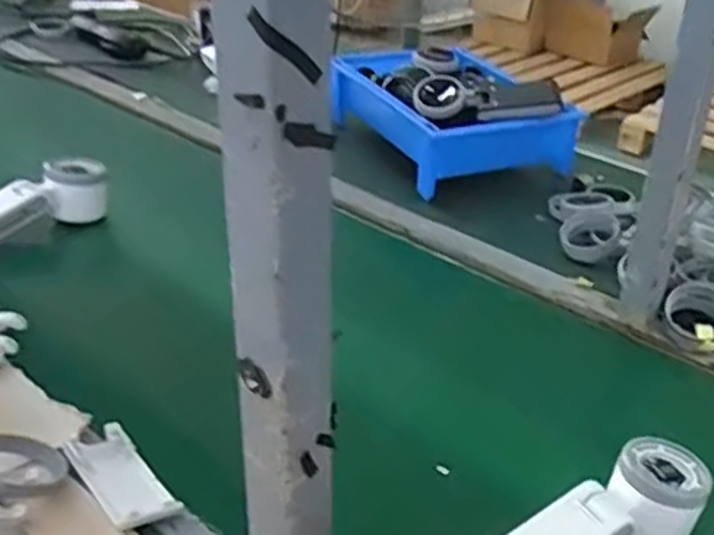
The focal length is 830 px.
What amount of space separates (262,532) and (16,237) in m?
0.573

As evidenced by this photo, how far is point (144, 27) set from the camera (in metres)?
1.511

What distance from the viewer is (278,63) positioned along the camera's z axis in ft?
0.931

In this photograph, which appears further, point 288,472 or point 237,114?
point 288,472

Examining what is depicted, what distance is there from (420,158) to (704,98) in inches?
14.23

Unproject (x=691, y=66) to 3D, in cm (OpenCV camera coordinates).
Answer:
(25.0, -15.1, 60.4)

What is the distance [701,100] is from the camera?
2.047ft

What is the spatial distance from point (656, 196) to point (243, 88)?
46.6 centimetres

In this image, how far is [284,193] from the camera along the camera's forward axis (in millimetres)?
305

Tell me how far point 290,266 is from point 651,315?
1.604ft

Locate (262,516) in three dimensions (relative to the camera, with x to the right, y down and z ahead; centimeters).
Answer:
(-4.4, 11.9, 39.7)

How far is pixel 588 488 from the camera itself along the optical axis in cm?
50.3

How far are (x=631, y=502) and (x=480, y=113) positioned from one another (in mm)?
549

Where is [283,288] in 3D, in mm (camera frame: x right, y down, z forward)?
(-28, 8, 328)

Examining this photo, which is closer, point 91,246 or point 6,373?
point 6,373

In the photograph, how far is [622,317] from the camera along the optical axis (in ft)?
2.380

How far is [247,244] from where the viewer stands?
0.326 meters

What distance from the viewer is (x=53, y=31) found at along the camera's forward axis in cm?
153.1

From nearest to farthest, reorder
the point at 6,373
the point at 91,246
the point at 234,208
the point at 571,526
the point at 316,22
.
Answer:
the point at 316,22 < the point at 234,208 < the point at 571,526 < the point at 6,373 < the point at 91,246

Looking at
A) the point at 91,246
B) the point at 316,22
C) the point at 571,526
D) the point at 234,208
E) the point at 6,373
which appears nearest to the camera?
the point at 316,22

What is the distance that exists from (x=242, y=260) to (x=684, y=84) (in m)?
0.428

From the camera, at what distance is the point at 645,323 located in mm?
716

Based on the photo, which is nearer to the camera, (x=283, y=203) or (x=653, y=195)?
(x=283, y=203)
